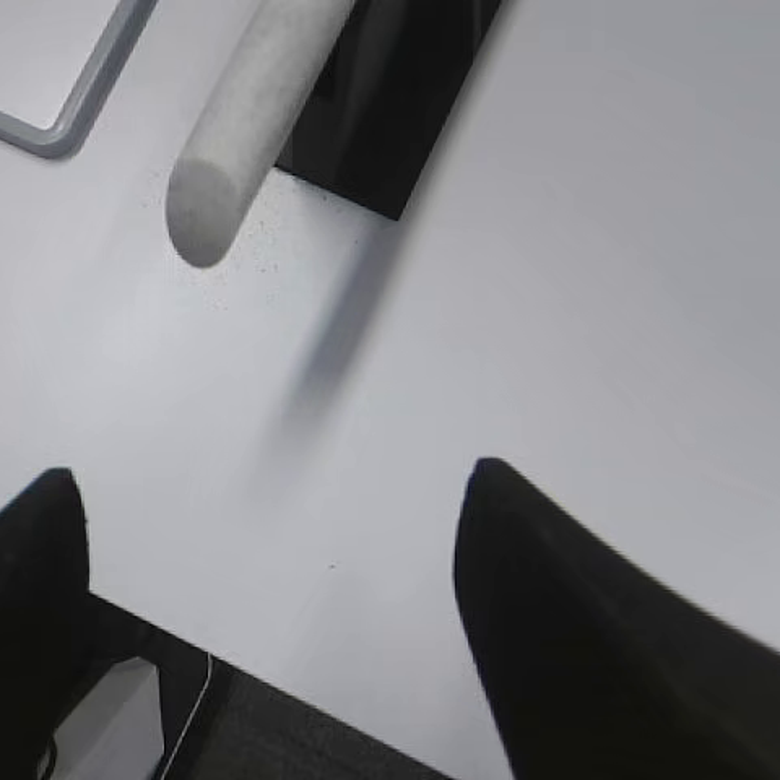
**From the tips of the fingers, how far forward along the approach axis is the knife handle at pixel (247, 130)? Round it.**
Looks like 3 in.

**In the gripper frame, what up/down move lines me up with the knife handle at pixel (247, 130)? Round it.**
The gripper should go 2 in up.

